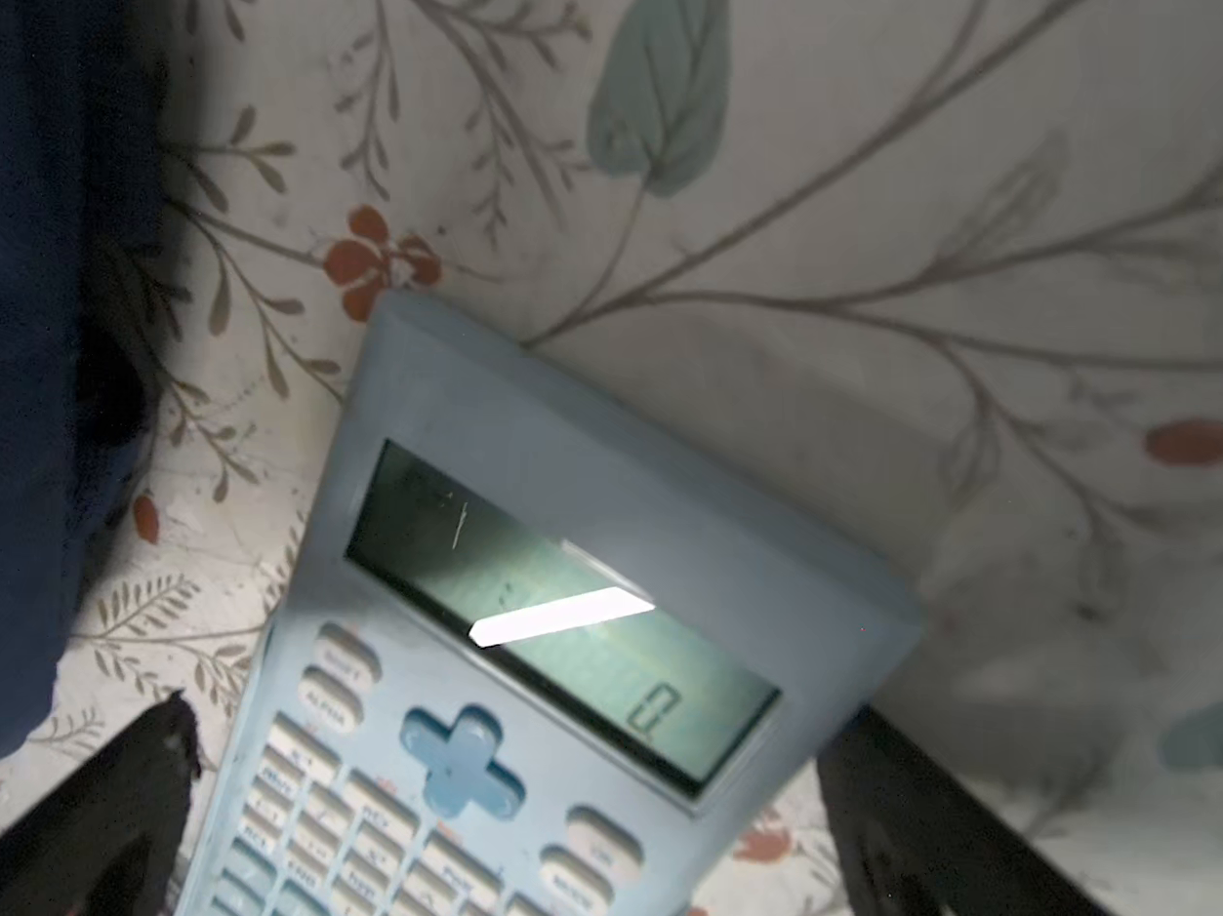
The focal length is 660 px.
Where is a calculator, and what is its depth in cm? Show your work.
Location: (470, 831)
Edge pixels: (273, 617), (778, 790)
Size in pixels = sqrt((778 - 273)^2 + (790 - 617)^2) = 534 px
Actual size ≈ 8.0 cm
Distance = focal length * actual size / size in pixels = 660 * 8.0 / 534 = 9.9 cm
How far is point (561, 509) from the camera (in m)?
0.09
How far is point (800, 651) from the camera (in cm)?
8.1
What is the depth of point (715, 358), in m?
0.09
